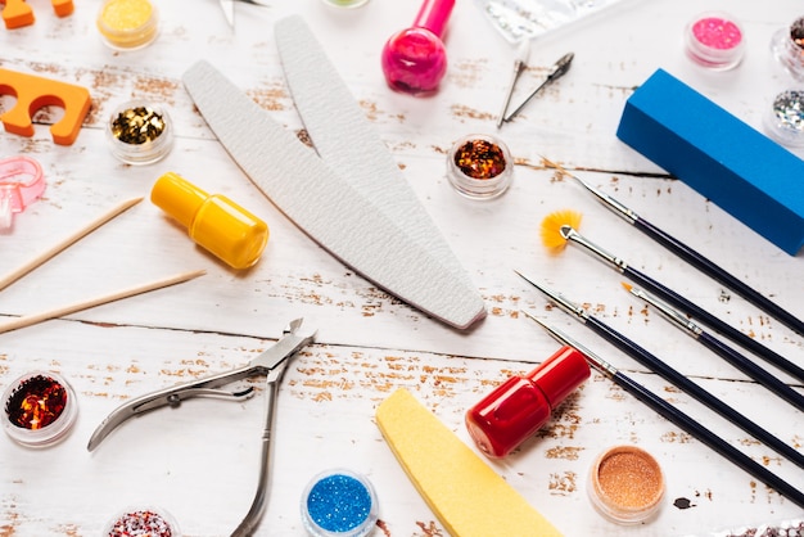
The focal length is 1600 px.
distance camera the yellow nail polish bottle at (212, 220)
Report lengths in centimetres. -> 69.8 centimetres
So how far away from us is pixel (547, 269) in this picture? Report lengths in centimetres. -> 71.2 centimetres
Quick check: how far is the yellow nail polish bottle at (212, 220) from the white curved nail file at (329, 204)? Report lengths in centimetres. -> 5.6 centimetres
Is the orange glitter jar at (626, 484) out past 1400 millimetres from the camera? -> No
